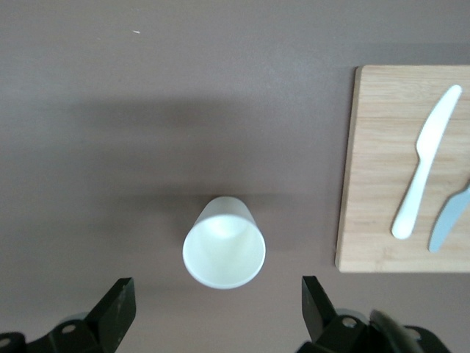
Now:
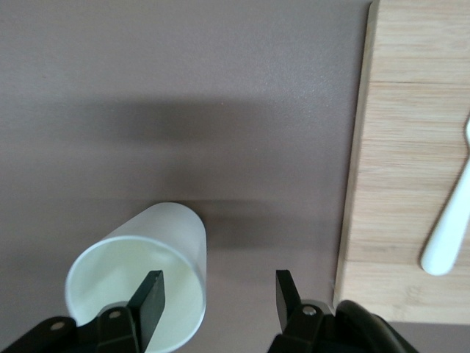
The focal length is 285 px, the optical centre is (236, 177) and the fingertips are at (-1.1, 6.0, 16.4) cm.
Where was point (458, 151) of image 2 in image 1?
[412, 159]
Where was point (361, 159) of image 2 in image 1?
[352, 165]
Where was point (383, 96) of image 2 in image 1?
[365, 126]
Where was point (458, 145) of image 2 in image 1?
[412, 155]
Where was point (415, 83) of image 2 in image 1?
[384, 118]
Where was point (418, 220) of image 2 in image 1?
[389, 203]
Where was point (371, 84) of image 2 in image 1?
[357, 118]
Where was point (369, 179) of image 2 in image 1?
[358, 178]
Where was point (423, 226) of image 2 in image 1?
[392, 207]
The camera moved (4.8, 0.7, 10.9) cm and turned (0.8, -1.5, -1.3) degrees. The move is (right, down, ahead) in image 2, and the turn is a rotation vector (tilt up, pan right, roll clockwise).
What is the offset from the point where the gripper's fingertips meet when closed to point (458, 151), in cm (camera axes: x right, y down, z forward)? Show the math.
In image 1: (412, 159)
Lens distortion: small
Without the rotation = (412, 159) rotated by (-0.8, 1.5, 1.3) degrees = (423, 167)
Shift in x = 423 - 458 = -35 px
Pixels from centre = 423 - 236 = 187 px
Depth = (focal length * move right - pixels from centre * move ahead) / shift = (285 * 4.8 - 187 * 10.9) / (-35) = (1368 - 2038.3) / (-35) = -670.3 / (-35) = 19.2 cm
Right of the camera: about 15.2 cm
Down from the camera: about -1.8 cm
From the fingertips = (right, down, depth) - fingertips = (15.2, -1.8, 19.2) - (-1.1, 6.0, 16.4) = (16.3, -7.8, 2.8) cm
Is that point where the fingertips would close? no
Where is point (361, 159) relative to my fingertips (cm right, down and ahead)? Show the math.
In image 1: (352, 165)
Lens distortion: small, but the shift is too small to rely on once the turn is undone
Estimated depth: about 19.7 cm
Right of the camera = (x - centre x) * depth / focal length = (361 - 236) * 19.7 / 285 = 8.6 cm
Down from the camera = (y - centre y) * depth / focal length = (159 - 177) * 19.7 / 285 = -1.2 cm
From the fingertips = (right, down, depth) - fingertips = (8.6, -1.2, 19.7) - (-1.1, 6.0, 16.4) = (9.7, -7.2, 3.3) cm
Is that point where the fingertips would close? no
